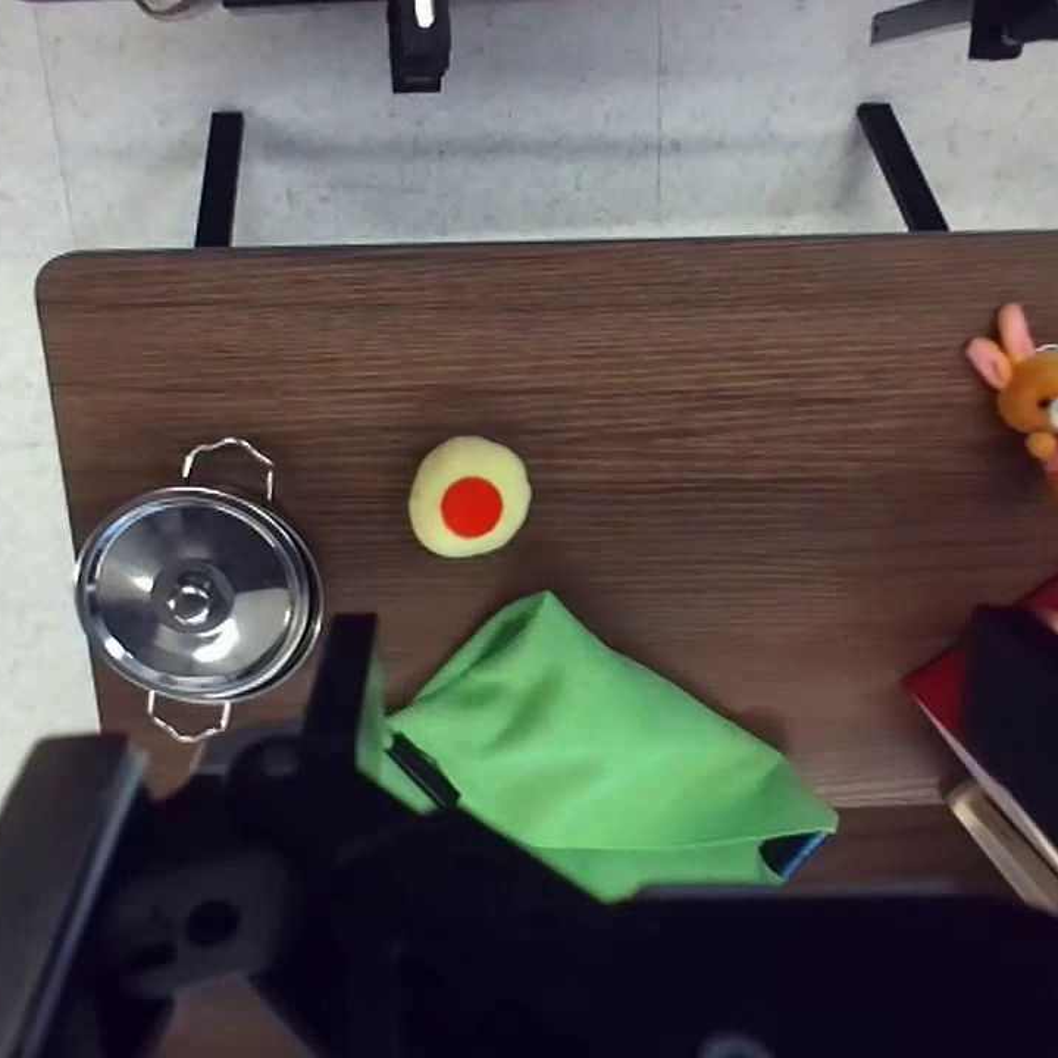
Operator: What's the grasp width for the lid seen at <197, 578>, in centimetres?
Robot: That'd be about 9.8 centimeters.
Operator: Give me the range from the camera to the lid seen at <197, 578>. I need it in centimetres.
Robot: It's 44.1 centimeters away.
